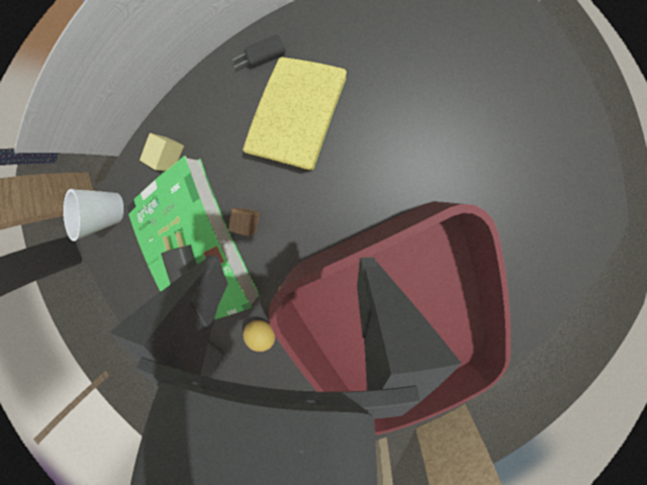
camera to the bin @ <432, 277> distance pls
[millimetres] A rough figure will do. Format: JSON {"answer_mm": 239}
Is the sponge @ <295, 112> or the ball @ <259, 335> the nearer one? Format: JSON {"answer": "sponge"}
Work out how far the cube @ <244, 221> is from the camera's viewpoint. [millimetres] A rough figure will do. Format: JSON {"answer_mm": 219}
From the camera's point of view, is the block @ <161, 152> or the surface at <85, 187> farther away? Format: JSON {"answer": "surface at <85, 187>"}
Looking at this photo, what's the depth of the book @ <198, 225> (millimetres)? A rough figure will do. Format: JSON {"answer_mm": 217}
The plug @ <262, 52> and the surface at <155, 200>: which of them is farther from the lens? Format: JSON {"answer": "surface at <155, 200>"}
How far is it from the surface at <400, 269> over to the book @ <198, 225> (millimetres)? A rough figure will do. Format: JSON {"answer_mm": 228}
